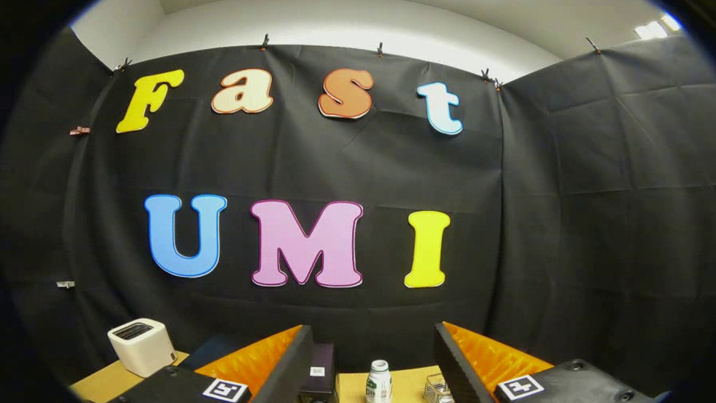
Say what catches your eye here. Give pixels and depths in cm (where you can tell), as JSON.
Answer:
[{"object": "toaster oven", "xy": [319, 397], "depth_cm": 34.3}, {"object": "small white bottle", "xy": [379, 388], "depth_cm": 41.9}, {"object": "small clear container", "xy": [437, 392]}, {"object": "white pop-up toaster", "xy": [141, 346]}, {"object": "black cloth wall", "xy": [578, 238], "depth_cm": 65.3}]

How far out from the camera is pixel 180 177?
769 mm

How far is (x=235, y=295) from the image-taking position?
0.741m

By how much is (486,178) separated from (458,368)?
1.021m

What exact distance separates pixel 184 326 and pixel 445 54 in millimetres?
1888

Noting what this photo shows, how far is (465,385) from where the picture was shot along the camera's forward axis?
0.071 m

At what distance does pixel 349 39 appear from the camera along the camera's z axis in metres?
1.106

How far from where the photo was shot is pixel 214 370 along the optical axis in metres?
0.074

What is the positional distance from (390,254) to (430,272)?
0.561ft

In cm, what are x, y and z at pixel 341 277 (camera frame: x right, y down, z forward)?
(-5.7, 27.8, 81.1)

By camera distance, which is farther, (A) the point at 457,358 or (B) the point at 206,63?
(B) the point at 206,63

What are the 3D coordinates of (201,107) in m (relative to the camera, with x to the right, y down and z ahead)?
(-0.603, -0.419, 0.817)

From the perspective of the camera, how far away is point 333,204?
33.30 inches

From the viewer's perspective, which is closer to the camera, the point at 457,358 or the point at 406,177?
the point at 457,358

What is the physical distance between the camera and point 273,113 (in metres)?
0.859

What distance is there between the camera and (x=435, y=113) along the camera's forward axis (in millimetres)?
961

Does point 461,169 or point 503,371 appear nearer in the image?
point 503,371

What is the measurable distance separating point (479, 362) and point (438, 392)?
0.601 m
